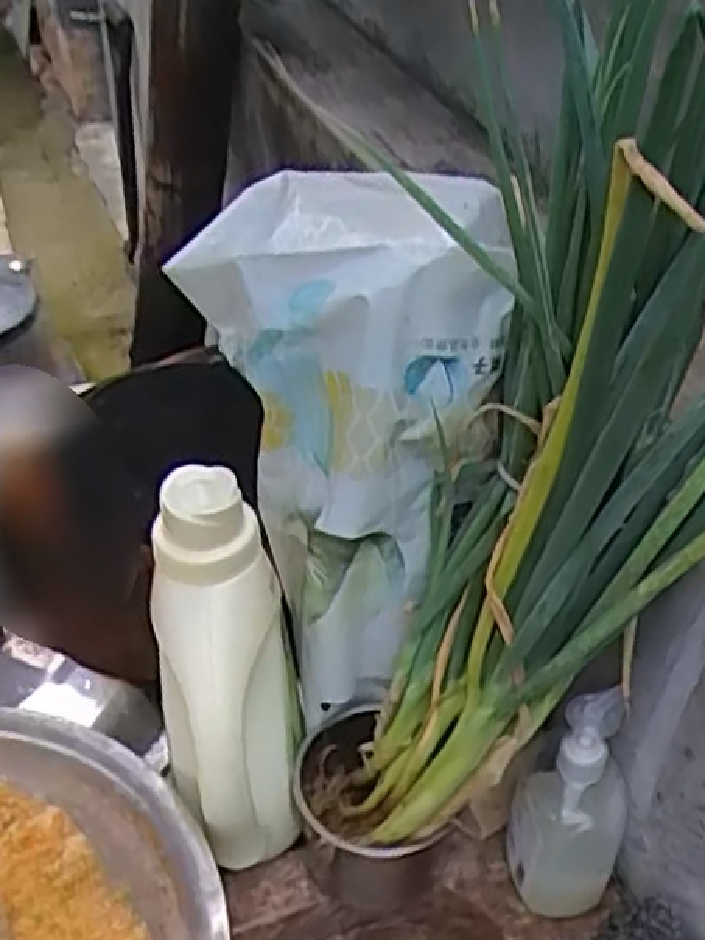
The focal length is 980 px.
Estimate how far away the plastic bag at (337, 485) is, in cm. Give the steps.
Endpoints: (230, 203), (383, 693)
Physical size: about 32.0 cm
Size in the image = sqrt((383 - 230)^2 + (693 - 203)^2) = 513 px
Distance = focal length * physical size / size in the image = 980 * 32.0 / 513 = 61.1 cm
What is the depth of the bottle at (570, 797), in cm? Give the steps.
Endpoints: (589, 693), (552, 917)
Physical size: about 14.9 cm
Size in the image = sqrt((589 - 552)^2 + (917 - 693)^2) = 227 px
Distance = focal length * physical size / size in the image = 980 * 14.9 / 227 = 64.3 cm
